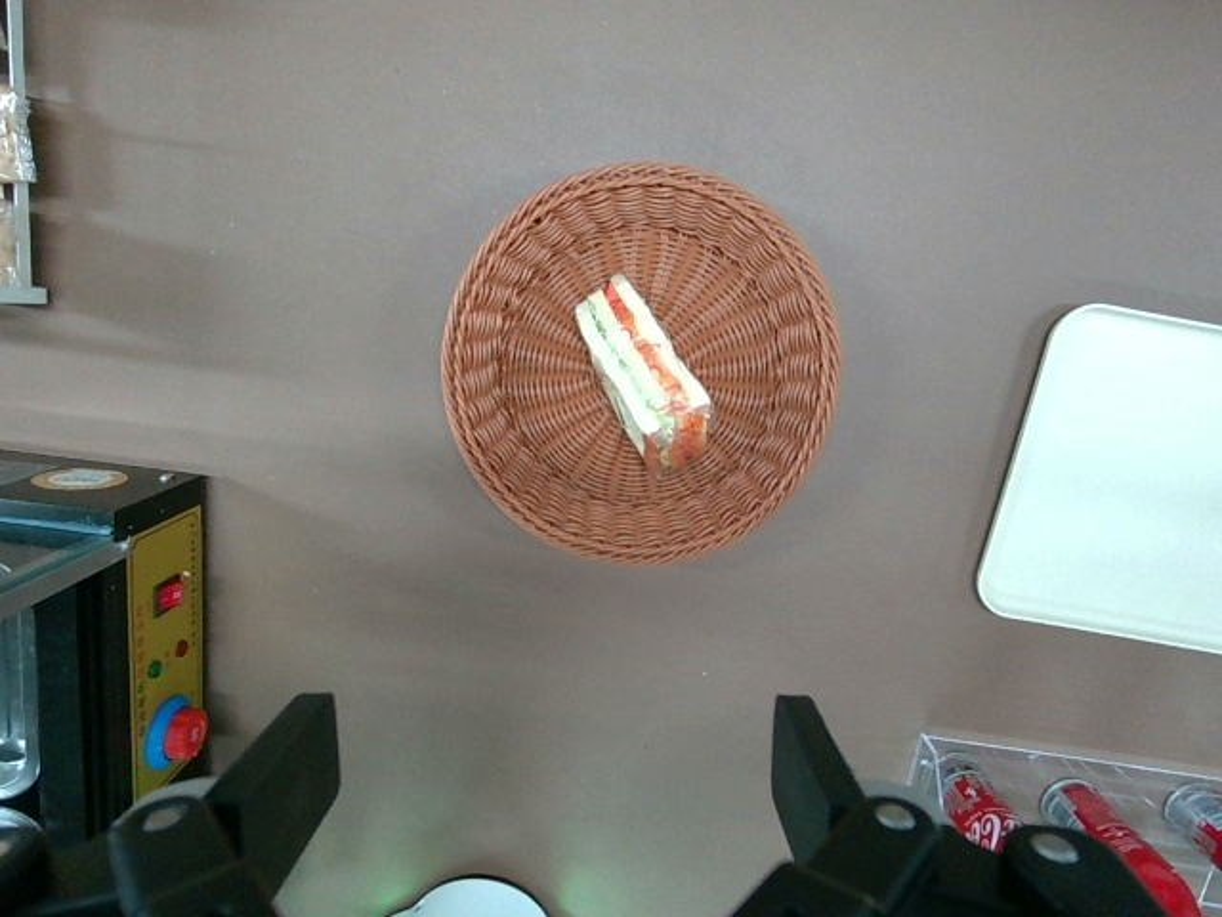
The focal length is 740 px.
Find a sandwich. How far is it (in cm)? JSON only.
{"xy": [644, 377], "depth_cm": 48.5}
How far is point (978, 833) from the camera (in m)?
0.582
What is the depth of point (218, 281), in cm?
59.3
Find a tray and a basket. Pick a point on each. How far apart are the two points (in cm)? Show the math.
Tray: at (1127, 497), depth ≈ 61.3 cm
Basket: at (516, 411), depth ≈ 59.3 cm
Difference across the image ≈ 51.1 cm
Depth difference = 61.3 − 59.3 = 2.0 cm
Distance = √(difference across the image² + depth difference²) = √(51.1² + 2.0²) = 51.1 cm
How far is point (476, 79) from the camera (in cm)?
55.7
